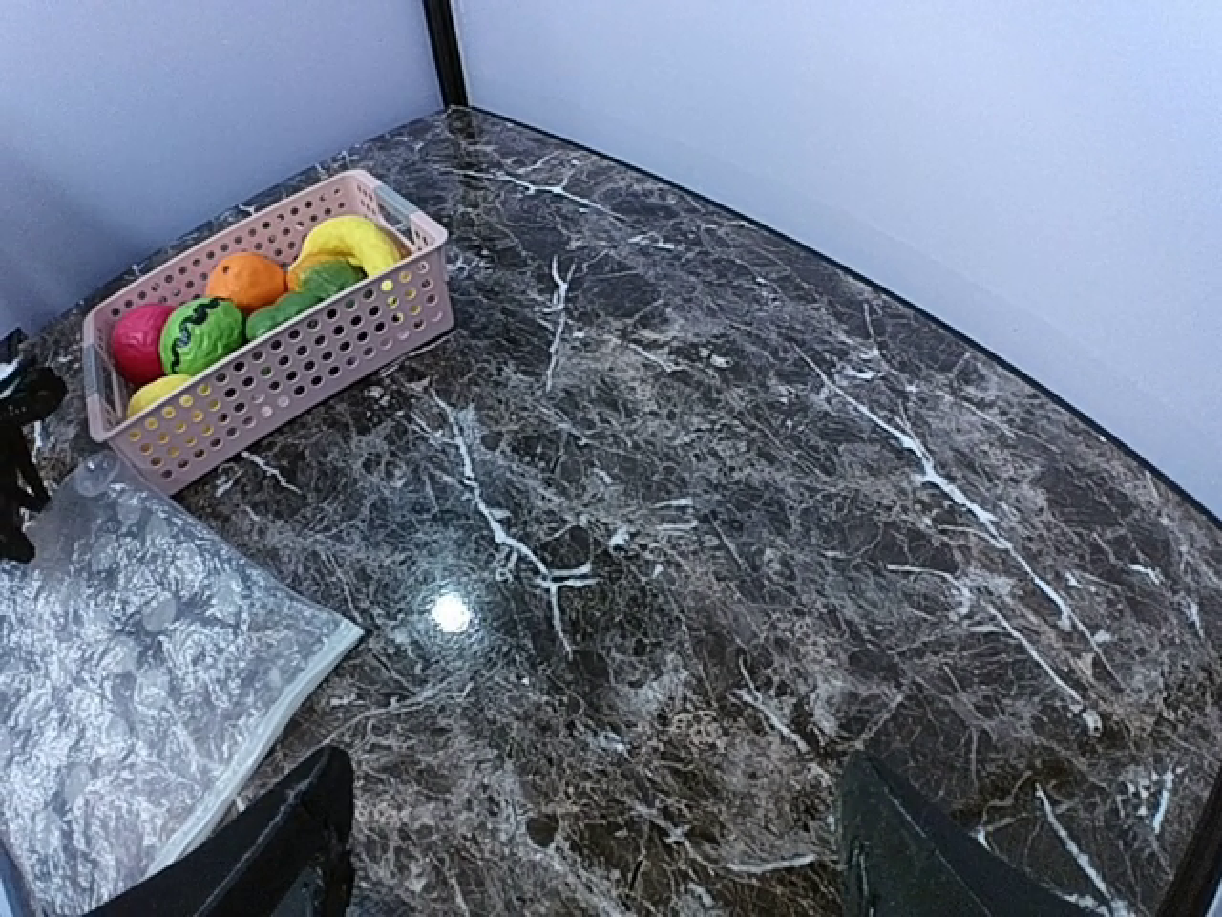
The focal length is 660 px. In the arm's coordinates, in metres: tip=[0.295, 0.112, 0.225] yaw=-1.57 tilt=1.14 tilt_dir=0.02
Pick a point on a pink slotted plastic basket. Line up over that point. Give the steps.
Pink slotted plastic basket: pixel (396, 310)
Going straight down, the gripper lands at: (622, 872)
Offset right in the picture ≈ -0.155 m
Offset up in the picture ≈ 0.355 m
Picture right, in the arm's axes = (cos(yaw), sin(yaw)) = (cos(-1.57), sin(-1.57)) = (0.001, -1.000)
Picture up, in the arm's axes = (-sin(yaw), cos(yaw)) = (1.000, 0.001)
Move = offset right * picture right + offset up * picture up = -0.155 * (0.001, -1.000) + 0.355 * (1.000, 0.001) = (0.355, 0.155) m
Goal = tip + move = (0.295, 0.112) + (0.355, 0.155) = (0.650, 0.267) m
Distance to move = sqrt(0.355^2 + 0.155^2) = 0.387 m
Already lined up (within 0.02 m)? 0.387 >= 0.02, so no
